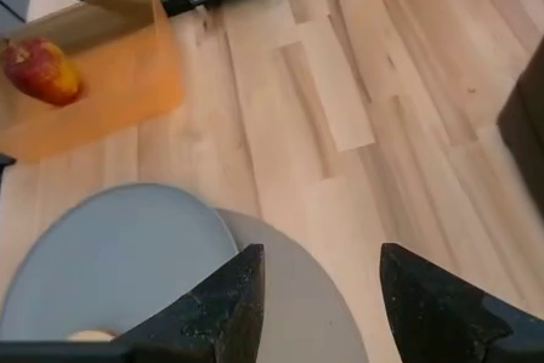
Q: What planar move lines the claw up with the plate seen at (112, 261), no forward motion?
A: 7.9 inches to the left; 6.4 inches down
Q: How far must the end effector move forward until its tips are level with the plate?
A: approximately 10.6 inches
